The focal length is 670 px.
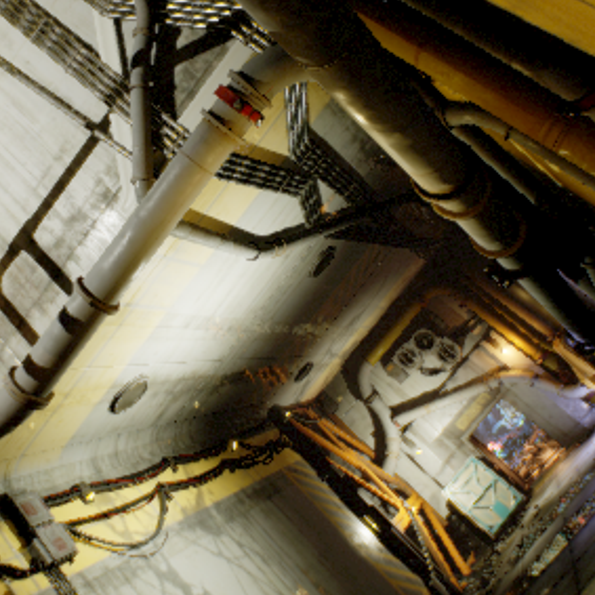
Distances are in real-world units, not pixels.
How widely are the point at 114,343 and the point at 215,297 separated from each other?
235 centimetres

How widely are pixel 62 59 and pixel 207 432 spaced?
33.4 ft

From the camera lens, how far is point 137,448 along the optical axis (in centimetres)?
1349

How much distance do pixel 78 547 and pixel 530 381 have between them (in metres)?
16.8

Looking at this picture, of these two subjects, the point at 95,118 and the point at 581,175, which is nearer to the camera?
the point at 581,175

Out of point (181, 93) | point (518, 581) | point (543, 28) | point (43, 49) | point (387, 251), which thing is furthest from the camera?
point (387, 251)

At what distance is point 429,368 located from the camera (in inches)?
985

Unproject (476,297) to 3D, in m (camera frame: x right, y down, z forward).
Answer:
(5.95, -0.17, 24.05)

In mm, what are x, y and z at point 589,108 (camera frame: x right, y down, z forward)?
(1793, -1200, 4305)

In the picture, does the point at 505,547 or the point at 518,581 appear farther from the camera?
the point at 505,547

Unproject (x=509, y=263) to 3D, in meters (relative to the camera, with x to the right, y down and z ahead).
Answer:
(2.54, -0.47, 8.61)

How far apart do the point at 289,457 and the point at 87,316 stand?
12147mm

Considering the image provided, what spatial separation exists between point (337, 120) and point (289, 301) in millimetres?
5511

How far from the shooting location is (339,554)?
16.4 metres

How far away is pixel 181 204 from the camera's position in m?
7.60

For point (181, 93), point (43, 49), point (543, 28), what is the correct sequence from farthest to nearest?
point (43, 49), point (181, 93), point (543, 28)

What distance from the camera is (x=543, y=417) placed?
23917mm

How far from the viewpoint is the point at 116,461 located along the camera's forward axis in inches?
499

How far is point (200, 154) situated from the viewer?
24.4 feet

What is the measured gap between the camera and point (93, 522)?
1086 centimetres

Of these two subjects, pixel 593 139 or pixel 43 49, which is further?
pixel 43 49

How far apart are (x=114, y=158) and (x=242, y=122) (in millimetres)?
2050

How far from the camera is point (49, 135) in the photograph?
878 centimetres
